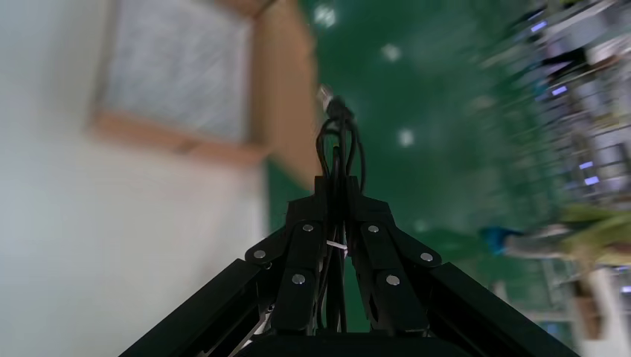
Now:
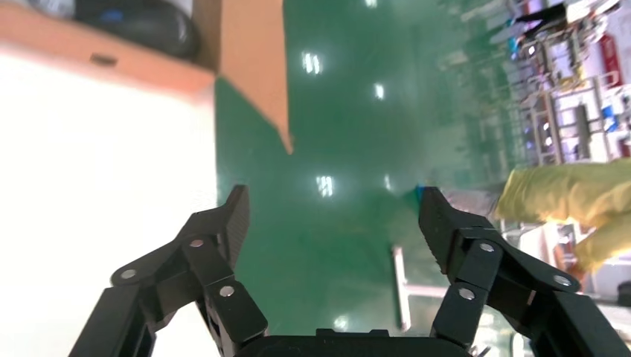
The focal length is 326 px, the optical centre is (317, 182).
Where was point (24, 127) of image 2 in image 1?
[129, 204]
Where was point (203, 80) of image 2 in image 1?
[255, 158]
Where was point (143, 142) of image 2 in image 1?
[210, 209]
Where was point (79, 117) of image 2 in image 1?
[165, 193]
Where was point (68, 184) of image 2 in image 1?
[156, 246]
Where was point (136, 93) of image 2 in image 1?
[205, 171]
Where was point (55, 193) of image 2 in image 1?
[147, 253]
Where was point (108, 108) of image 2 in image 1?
[184, 185]
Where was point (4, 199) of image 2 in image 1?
[114, 259]
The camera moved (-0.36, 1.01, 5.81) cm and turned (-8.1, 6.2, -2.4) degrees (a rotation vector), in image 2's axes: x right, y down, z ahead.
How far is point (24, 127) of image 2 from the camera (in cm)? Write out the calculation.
In image 1: (129, 204)
Lens distortion: small
With the camera's turn undone = (129, 204) rotated by (8.1, -6.2, 2.4) degrees = (78, 148)
Parallax in x = 78 - 24 = 54 px
Pixels from centre = 78 - 317 = -239 px
Depth = (focal length * move right - pixels from centre * move ahead) / parallax = (326 * (-0.36) - (-239) * 5.81) / 54 = (-117.36 - (-1388.59)) / 54 = 1271.23 / 54 = 23.5 cm
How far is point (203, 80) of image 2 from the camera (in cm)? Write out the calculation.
In image 1: (255, 158)
Lens distortion: small
With the camera's turn undone = (255, 158) rotated by (8.1, -6.2, 2.4) degrees = (218, 106)
Parallax in y = 106 - 80 = 26 px
Pixels from centre = 106 - 182 = -76 px
Depth = (focal length * move down - pixels from centre * move ahead) / parallax = (326 * 1.01 - (-76) * 5.81) / 26 = (329.26 - (-441.56)) / 26 = 770.82 / 26 = 29.6 cm
